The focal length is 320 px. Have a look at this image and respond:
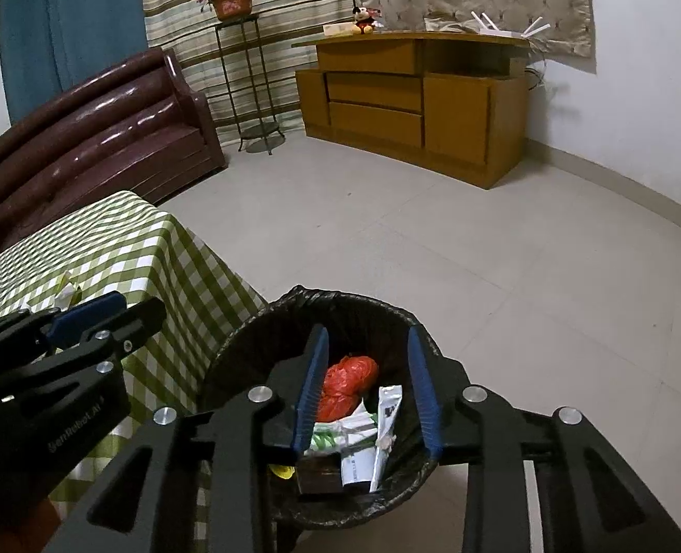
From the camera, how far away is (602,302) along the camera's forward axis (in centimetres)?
72.8

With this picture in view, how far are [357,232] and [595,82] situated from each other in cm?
125.7

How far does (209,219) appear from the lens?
4.534 feet

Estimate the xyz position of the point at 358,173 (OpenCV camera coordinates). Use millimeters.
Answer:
(82, -488, 1466)

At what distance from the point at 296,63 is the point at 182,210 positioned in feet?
3.897

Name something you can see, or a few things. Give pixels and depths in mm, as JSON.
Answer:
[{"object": "orange bag", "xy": [348, 380], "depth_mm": 299}]

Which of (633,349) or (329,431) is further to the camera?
(633,349)

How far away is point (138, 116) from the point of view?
1608 millimetres

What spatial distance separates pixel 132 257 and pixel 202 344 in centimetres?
12.4

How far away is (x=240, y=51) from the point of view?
62.32 inches

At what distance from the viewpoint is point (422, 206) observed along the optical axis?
1192 mm

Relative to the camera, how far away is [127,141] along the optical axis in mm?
1568

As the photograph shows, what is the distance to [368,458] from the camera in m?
0.248

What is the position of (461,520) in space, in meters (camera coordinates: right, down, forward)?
(0.218, 0.481, 0.457)

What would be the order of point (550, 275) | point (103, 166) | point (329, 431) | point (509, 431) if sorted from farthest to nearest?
point (103, 166), point (550, 275), point (329, 431), point (509, 431)

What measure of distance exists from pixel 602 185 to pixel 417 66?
1.061 meters

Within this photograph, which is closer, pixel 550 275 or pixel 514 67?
pixel 550 275

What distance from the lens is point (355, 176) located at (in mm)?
1443
